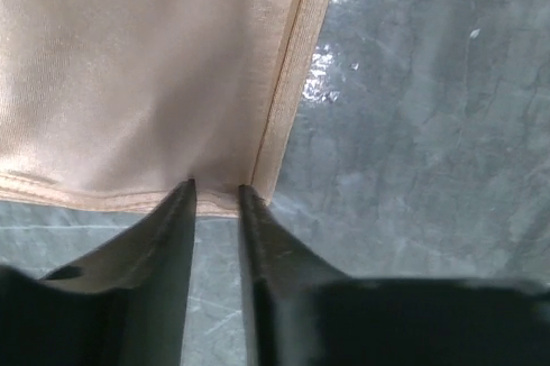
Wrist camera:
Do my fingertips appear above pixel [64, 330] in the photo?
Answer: Yes.
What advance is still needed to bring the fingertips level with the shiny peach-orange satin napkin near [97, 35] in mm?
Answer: Approx. 24mm.
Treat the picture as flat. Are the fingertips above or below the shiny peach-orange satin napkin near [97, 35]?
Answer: Below.
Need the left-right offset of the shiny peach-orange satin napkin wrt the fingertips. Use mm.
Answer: Left: 35mm.
